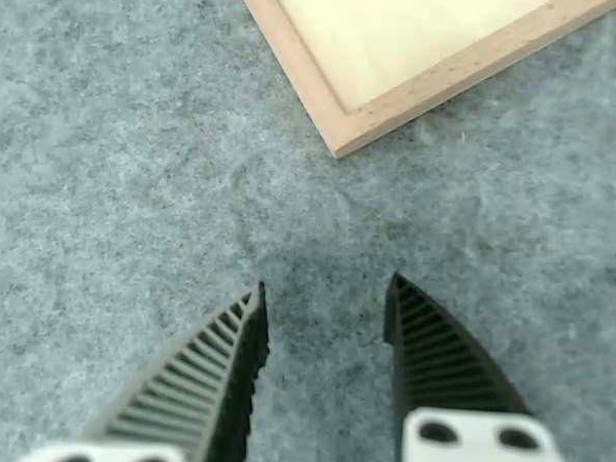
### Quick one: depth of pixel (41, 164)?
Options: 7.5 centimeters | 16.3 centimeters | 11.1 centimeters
16.3 centimeters

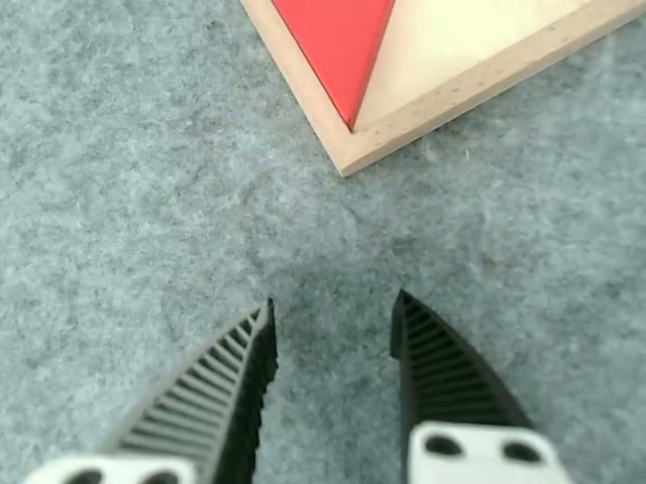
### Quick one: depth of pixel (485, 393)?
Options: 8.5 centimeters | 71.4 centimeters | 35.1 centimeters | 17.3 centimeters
8.5 centimeters

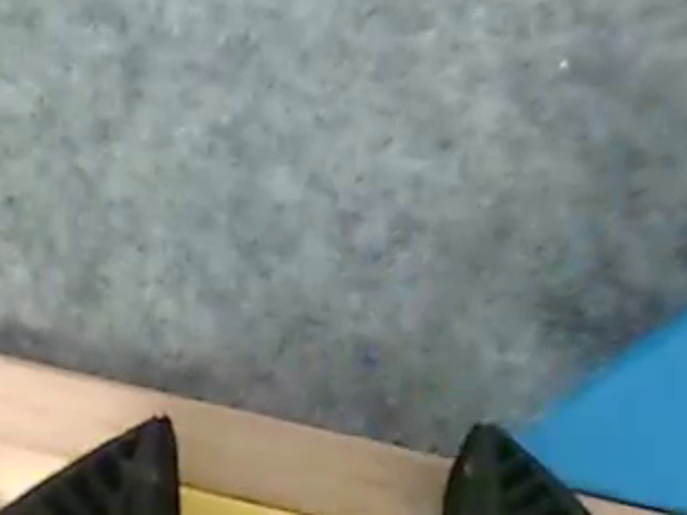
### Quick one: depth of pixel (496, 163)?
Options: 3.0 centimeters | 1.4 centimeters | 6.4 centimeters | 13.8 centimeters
13.8 centimeters

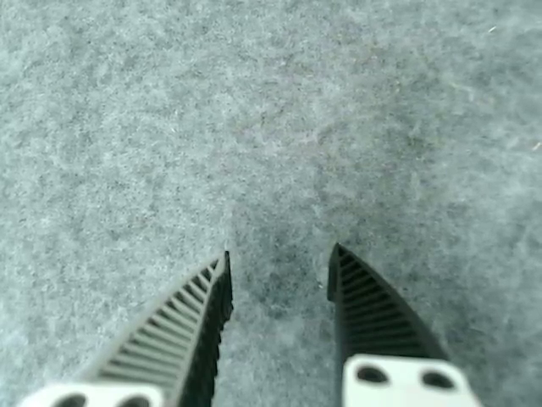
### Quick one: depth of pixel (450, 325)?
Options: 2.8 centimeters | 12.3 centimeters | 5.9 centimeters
12.3 centimeters

